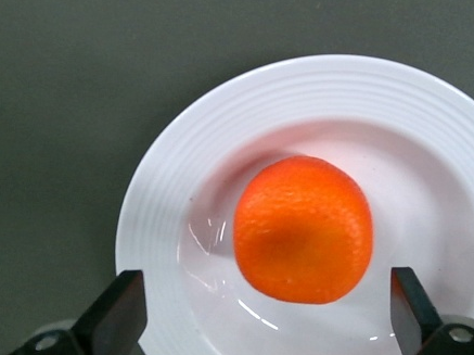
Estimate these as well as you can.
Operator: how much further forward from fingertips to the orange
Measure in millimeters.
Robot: 16
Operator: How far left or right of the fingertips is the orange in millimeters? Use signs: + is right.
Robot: +14
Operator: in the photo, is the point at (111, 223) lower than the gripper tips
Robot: no
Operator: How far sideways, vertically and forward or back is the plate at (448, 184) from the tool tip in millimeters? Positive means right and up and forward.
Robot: +89, +33, +55
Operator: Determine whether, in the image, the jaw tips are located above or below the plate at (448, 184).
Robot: below
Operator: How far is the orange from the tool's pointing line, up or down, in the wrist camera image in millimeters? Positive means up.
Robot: +26
